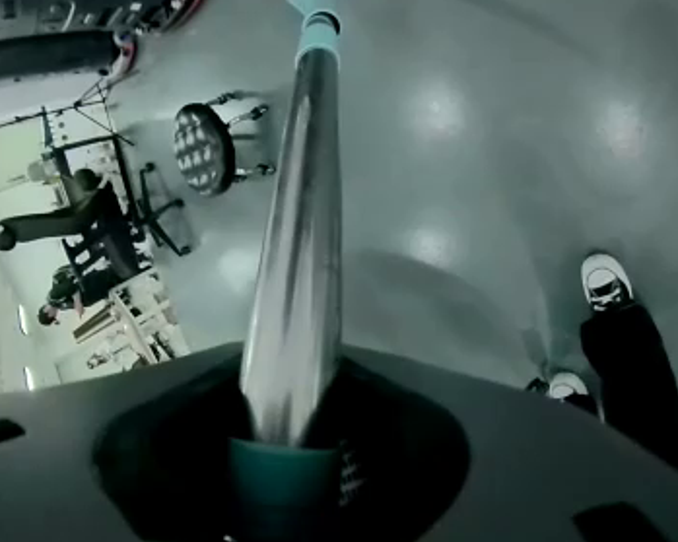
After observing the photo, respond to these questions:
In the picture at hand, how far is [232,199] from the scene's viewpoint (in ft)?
4.08

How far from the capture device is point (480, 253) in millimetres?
752

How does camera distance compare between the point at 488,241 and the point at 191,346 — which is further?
the point at 191,346

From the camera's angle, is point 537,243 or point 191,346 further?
point 191,346

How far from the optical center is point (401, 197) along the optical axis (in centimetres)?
78.9

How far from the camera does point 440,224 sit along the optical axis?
77.2cm

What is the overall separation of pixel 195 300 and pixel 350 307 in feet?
5.34

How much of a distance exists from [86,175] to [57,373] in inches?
240.43

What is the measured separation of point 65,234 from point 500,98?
2.02 metres

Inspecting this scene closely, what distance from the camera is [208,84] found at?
3.086 feet

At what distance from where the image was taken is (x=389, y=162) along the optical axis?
0.75 meters

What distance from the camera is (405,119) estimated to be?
0.66m

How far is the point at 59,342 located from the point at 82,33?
23.261 feet

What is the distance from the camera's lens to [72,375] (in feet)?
16.49

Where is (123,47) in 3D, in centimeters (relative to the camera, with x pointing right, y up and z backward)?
(-117.5, 116.8, -101.7)

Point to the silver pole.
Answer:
(300, 239)

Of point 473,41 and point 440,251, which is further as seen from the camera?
point 440,251

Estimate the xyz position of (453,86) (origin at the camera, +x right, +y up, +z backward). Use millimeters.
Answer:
(274, 396, -561)
